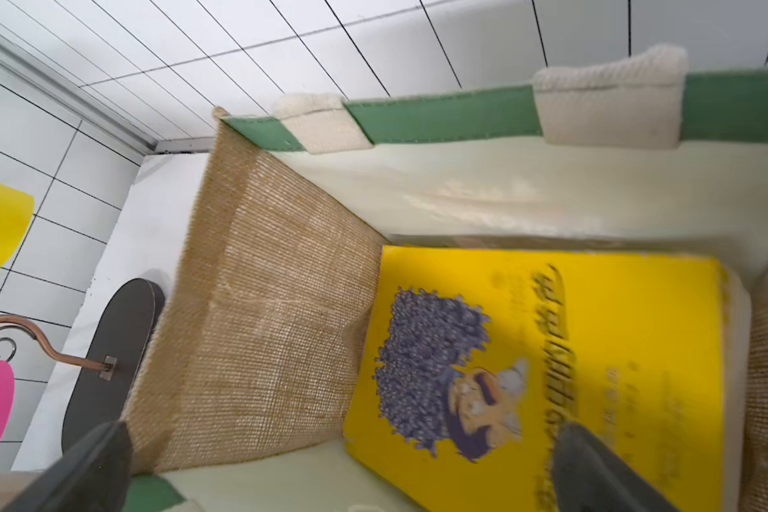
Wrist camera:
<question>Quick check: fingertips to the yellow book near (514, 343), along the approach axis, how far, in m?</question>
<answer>That'd be 0.127 m.</answer>
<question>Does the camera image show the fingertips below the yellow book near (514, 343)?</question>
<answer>Yes.</answer>
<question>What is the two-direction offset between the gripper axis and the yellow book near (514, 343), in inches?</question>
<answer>It's 3.9 in right and 3.6 in down.</answer>
